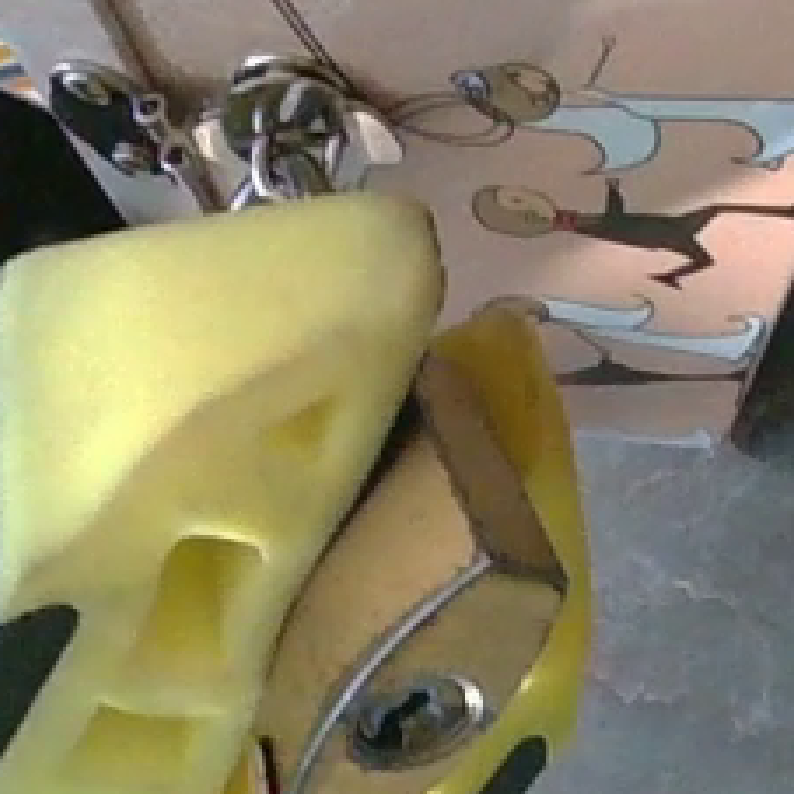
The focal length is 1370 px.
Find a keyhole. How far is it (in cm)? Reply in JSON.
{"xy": [407, 725], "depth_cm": 10.2}
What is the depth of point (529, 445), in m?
0.10
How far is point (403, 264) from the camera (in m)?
0.10
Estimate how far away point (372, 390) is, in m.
0.10
